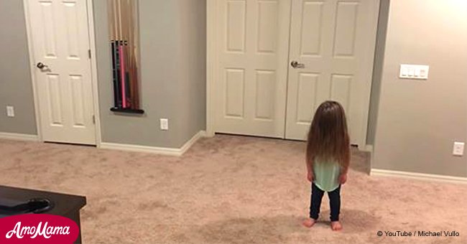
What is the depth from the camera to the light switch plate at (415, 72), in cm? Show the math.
Edges: (399, 70), (428, 72)
Actual span across the view ~ 24.2 cm
Span in the image = sqrt((428 - 399)**2 + (72 - 70)**2) = 29 px
Focal length ~ 450 px
Depth = focal length * actual span / span in the image = 450 * 24.2 / 29 = 375.5 cm
